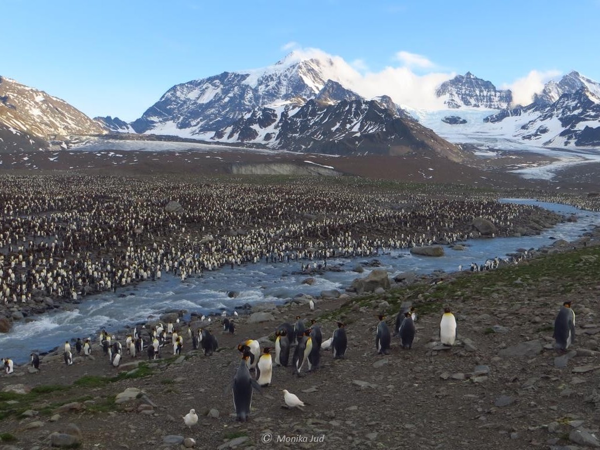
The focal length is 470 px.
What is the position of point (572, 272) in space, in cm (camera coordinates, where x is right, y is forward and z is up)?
(904, 1570, -156)

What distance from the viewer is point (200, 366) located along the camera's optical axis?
1191 centimetres

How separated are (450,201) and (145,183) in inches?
1874

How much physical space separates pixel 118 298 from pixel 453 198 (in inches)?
2388

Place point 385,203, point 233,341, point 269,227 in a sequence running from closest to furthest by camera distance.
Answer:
point 233,341 < point 269,227 < point 385,203

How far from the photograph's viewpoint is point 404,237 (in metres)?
39.6

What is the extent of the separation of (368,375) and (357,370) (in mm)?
451

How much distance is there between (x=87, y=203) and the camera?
163 ft

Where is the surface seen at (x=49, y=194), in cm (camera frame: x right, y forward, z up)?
(-2913, 5512, 351)

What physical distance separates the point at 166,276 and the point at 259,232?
12382 mm

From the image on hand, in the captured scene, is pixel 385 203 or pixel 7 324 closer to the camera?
pixel 7 324

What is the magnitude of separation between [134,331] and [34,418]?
905 cm

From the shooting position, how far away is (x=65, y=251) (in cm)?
2944

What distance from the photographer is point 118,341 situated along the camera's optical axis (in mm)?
15836

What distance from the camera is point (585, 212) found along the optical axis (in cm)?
6219

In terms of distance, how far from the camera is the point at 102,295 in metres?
23.1

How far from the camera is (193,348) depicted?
15.9 meters

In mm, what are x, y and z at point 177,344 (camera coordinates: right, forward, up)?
(-3939, 15281, -3844)

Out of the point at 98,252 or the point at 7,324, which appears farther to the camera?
the point at 98,252

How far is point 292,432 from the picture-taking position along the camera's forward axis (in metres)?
7.49

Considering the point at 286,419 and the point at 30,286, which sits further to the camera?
the point at 30,286

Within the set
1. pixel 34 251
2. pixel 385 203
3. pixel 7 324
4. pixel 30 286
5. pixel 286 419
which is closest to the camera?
pixel 286 419

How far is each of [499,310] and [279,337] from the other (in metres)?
5.89
